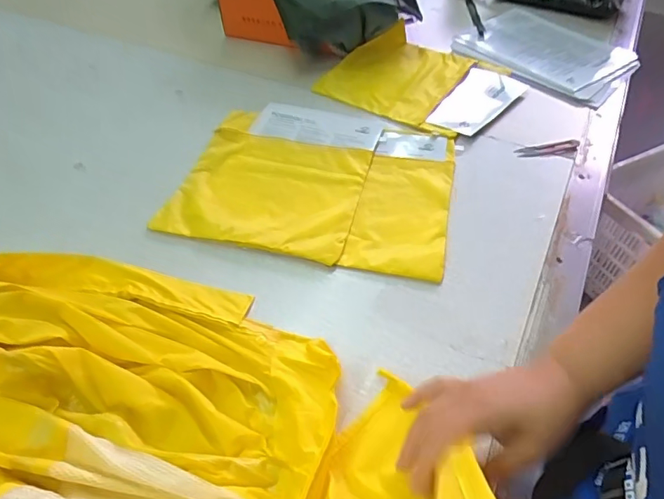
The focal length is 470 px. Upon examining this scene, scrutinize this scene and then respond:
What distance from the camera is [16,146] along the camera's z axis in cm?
98.1

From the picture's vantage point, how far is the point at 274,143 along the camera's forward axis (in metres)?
0.748

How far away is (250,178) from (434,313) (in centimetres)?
34.2

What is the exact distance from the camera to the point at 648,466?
0.225 meters

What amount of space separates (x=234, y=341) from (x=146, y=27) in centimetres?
111.1

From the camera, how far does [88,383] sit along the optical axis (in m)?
0.462

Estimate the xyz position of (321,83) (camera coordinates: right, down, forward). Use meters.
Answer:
(-0.020, -0.307, 0.875)

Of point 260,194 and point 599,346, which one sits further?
point 260,194

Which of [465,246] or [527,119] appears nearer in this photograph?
[465,246]

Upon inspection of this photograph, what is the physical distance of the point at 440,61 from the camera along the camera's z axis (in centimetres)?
98.3

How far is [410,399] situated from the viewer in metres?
0.411

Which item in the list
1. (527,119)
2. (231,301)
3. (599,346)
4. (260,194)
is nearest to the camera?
(599,346)

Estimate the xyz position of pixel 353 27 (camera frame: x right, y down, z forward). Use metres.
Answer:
(0.041, -0.420, 0.892)

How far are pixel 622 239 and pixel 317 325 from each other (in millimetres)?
1298

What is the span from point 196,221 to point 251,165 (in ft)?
0.465

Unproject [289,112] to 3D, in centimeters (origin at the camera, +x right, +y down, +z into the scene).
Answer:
(-7.2, -23.3, 80.0)

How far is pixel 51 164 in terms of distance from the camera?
39.62 inches

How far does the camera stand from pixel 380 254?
604 millimetres

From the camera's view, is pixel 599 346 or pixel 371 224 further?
pixel 371 224

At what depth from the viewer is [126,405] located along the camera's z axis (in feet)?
1.535

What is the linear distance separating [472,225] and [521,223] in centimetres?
7.3

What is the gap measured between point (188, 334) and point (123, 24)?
3.785 feet

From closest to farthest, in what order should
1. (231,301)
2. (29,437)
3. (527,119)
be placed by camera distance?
(29,437), (231,301), (527,119)
